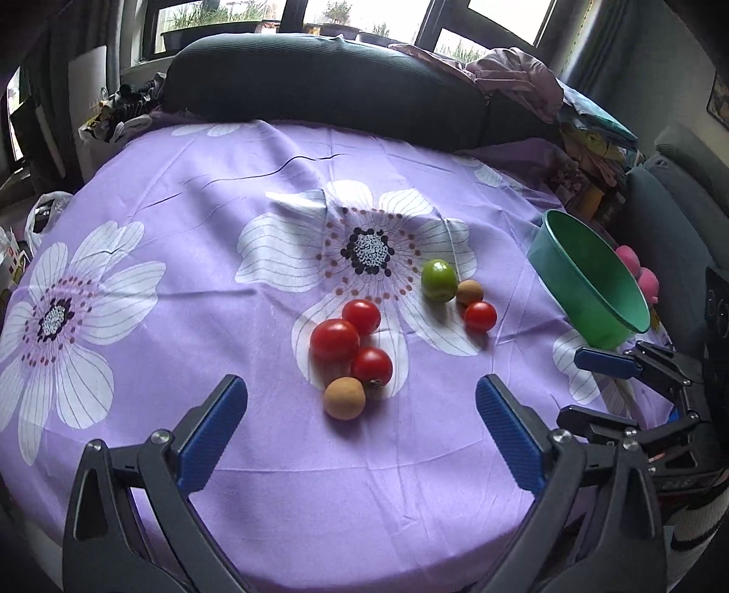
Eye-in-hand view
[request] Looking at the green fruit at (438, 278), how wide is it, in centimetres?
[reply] ~3.1 cm
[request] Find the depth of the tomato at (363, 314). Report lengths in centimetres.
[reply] ~19.3 cm
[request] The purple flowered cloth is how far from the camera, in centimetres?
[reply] ~19.9 cm
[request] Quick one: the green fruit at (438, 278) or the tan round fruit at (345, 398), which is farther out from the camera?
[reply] the green fruit
